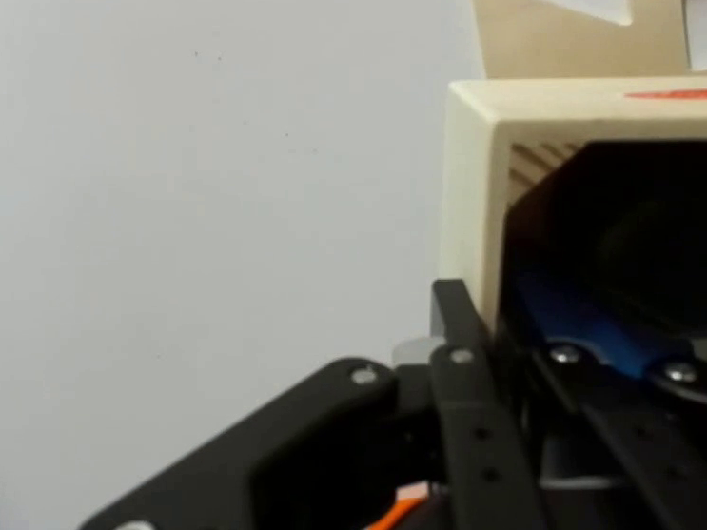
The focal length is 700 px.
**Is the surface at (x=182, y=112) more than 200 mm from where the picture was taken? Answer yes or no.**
Yes

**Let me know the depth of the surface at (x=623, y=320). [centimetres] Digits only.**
15.1

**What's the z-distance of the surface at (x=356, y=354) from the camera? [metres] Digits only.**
0.354

